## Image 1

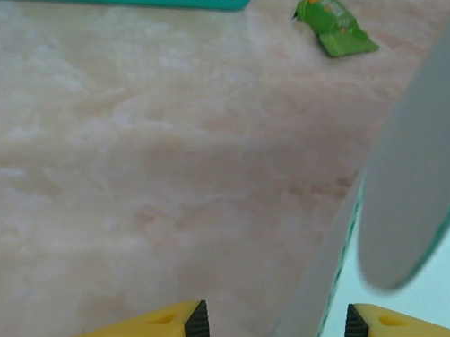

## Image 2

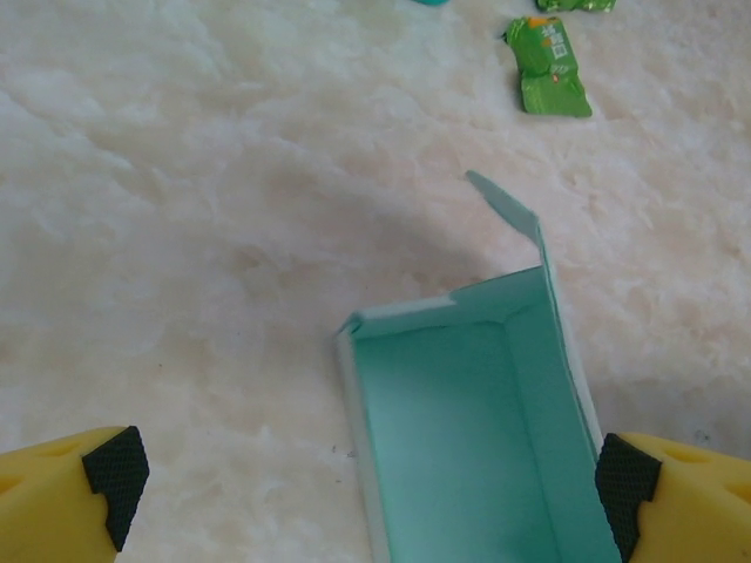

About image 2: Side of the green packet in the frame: right.
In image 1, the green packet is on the right.
